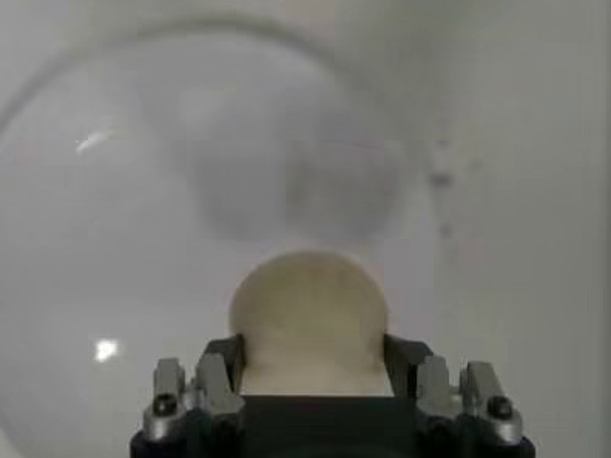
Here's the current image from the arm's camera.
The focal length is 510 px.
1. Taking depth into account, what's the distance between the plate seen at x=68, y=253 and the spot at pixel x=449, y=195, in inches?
About 10.5 inches
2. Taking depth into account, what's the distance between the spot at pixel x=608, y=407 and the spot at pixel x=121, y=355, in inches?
About 14.9 inches
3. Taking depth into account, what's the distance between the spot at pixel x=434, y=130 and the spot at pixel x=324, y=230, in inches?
About 4.4 inches
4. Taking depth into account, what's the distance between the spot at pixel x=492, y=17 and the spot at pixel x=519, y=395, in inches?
About 11.4 inches
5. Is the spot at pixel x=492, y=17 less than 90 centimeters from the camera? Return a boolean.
True
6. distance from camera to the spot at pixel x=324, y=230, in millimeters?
About 353 millimeters
